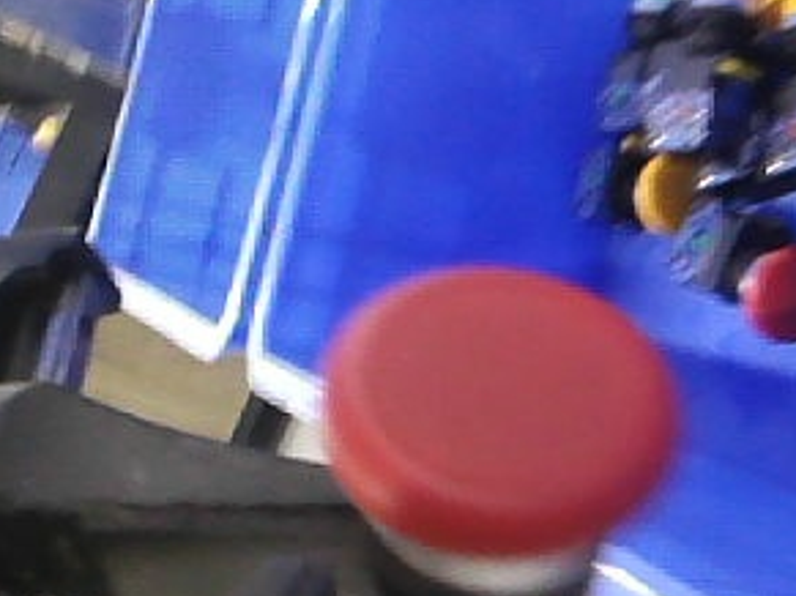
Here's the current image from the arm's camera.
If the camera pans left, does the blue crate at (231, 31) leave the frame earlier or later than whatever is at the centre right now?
later
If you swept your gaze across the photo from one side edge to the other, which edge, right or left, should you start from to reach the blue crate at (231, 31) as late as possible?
right
